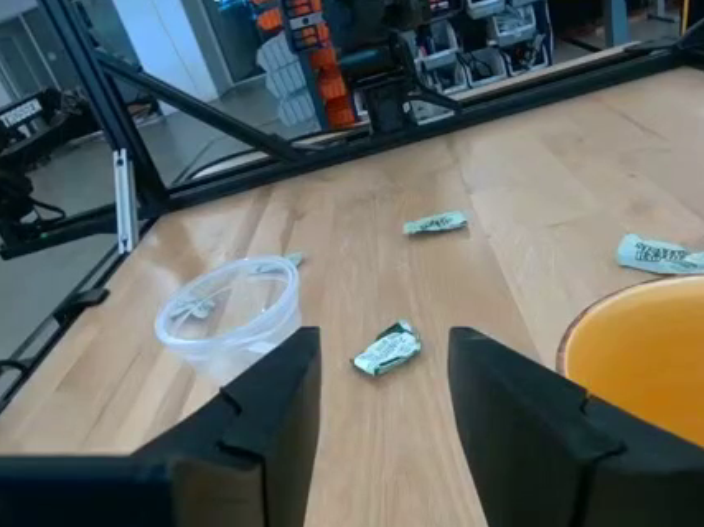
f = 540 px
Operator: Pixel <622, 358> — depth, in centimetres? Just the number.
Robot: 17.7
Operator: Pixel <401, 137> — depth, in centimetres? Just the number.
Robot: 70.7
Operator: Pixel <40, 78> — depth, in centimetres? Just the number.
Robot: 467.8
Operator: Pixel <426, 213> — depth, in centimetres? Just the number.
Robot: 51.7
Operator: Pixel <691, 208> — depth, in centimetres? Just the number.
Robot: 39.5
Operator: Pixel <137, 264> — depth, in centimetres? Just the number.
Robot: 63.0
